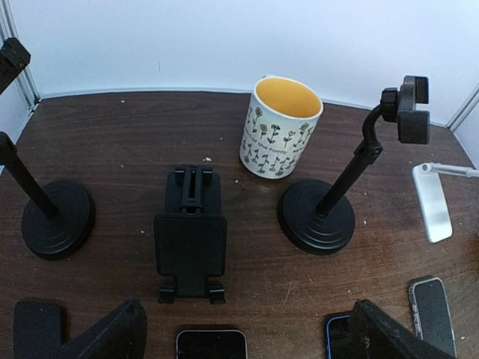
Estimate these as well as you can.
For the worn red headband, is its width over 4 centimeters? I can't answer that: there isn't a worn red headband in the photo.
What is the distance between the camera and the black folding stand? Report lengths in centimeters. The depth is 22.8 centimeters.
